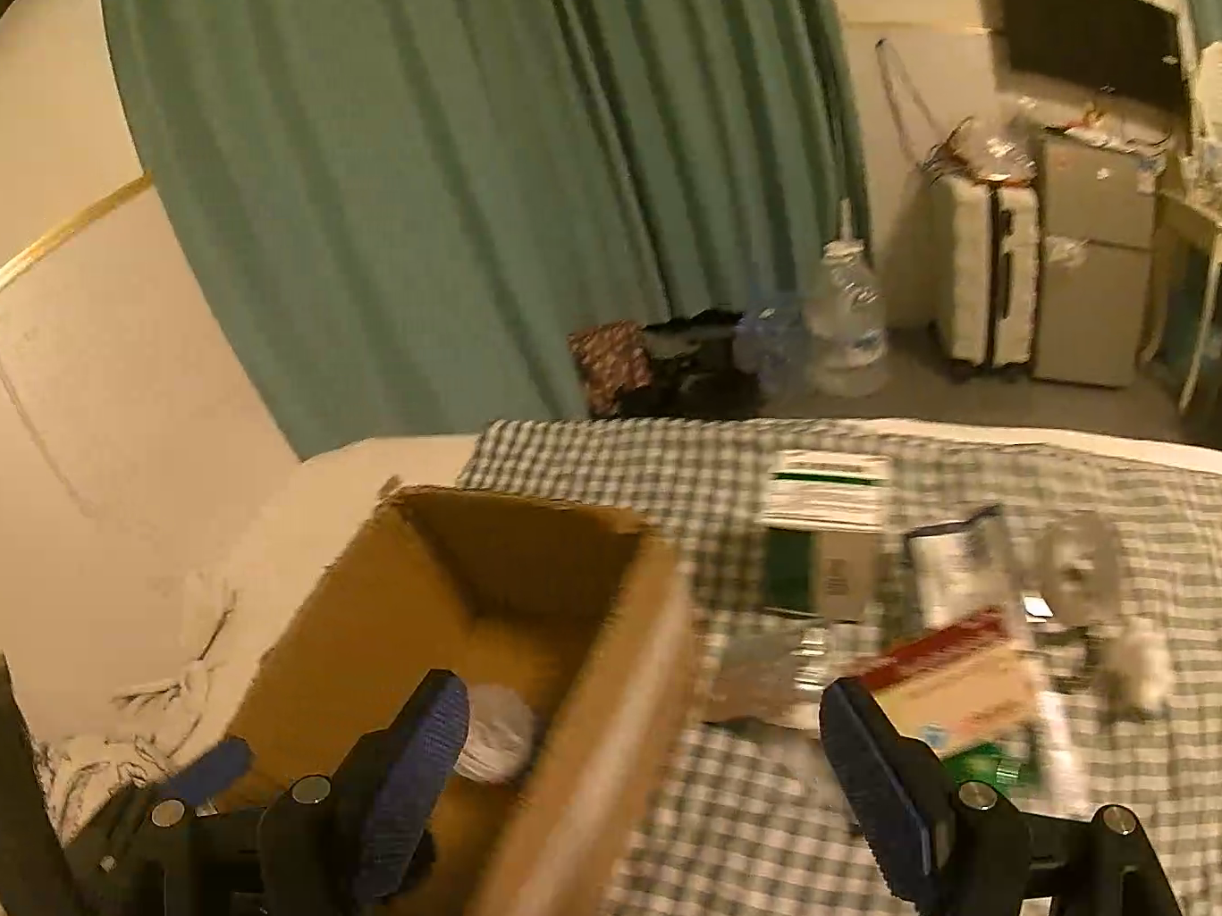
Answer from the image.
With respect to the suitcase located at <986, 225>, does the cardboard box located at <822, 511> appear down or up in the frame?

Down

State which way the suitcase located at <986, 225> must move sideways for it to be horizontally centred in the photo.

Left

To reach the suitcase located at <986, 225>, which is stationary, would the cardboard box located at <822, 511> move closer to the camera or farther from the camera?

Farther

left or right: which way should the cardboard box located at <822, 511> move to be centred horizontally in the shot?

Left

